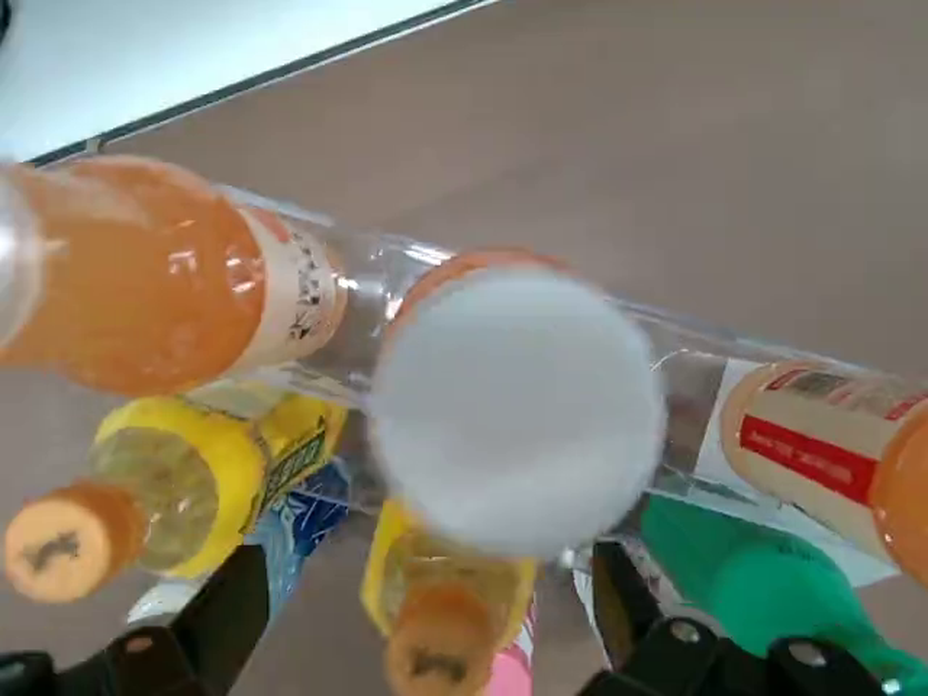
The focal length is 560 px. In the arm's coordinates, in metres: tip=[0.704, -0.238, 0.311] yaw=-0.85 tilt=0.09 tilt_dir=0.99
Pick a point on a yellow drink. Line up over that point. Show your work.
Yellow drink: pixel (437, 602)
Going straight down, the gripper lands at: (465, 405)
Offset right in the picture ≈ -0.001 m
Offset up in the picture ≈ -0.022 m
Picture right, in the arm's axes = (cos(yaw), sin(yaw)) = (cos(-0.85), sin(-0.85)) = (0.660, -0.751)
Picture up, in the arm's axes = (-sin(yaw), cos(yaw)) = (0.751, 0.660)
Move = offset right × picture right + offset up × picture up = -0.001 × (0.660, -0.751) + (-0.022) × (0.751, 0.660) = (-0.017, -0.014) m
Goal = tip + move = (0.704, -0.238) + (-0.017, -0.014) = (0.687, -0.252) m
Distance to move = √((-0.017)² + (-0.014)²) = 0.022 m
Already lined up (within 0.02 m)? 0.022 ≥ 0.02, so no
